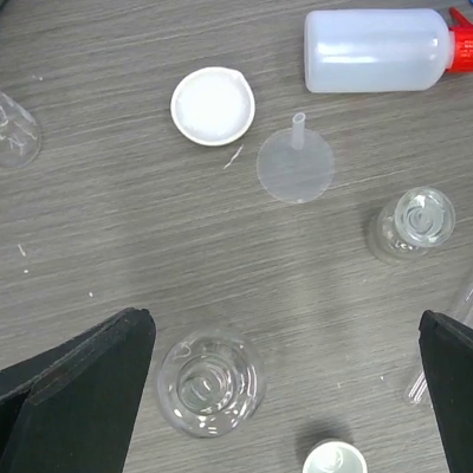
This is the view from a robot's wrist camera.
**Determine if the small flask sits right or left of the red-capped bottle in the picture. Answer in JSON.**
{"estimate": "left"}

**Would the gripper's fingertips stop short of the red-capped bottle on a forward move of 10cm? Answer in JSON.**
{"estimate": true}

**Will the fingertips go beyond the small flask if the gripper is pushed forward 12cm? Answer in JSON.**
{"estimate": true}

